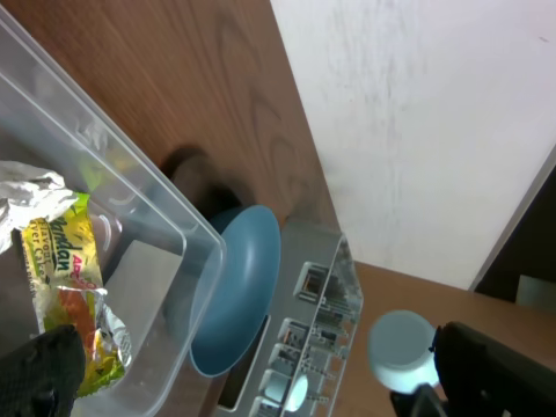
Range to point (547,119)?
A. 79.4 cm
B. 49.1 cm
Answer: B
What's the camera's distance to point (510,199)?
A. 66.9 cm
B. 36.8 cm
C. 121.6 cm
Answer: A
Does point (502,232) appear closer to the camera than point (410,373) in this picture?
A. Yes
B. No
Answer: B
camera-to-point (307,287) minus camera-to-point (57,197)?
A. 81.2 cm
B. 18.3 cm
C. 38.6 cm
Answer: C
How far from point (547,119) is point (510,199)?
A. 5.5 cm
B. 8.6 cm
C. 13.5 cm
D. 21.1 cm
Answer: D
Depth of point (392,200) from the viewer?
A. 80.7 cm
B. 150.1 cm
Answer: A
